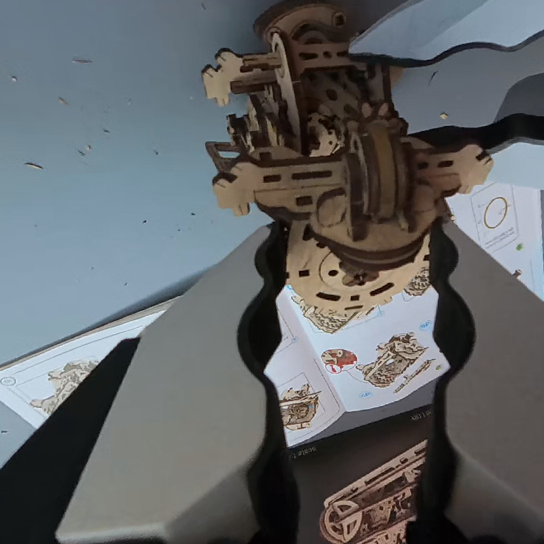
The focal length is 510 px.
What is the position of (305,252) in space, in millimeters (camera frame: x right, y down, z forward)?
(12, -6, 151)

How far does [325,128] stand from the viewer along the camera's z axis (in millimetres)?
159

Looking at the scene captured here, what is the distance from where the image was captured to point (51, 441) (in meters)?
0.081

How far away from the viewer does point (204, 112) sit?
0.219 m

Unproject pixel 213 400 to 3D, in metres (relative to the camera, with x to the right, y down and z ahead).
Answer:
(-0.008, 0.020, 0.083)

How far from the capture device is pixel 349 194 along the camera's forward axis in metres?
0.129

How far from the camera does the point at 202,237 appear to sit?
254 millimetres

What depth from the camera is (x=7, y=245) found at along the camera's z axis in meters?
0.243

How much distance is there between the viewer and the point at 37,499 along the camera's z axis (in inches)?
2.87

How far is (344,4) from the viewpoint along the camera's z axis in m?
0.201

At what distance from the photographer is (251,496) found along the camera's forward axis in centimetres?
7.2
